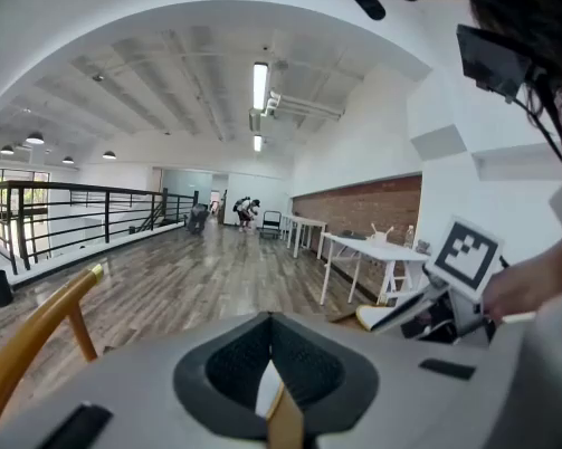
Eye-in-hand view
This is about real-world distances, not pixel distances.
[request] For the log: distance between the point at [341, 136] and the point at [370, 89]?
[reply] ~0.94m
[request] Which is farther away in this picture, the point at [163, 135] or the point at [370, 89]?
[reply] the point at [163, 135]
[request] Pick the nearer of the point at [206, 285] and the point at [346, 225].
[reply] the point at [206, 285]
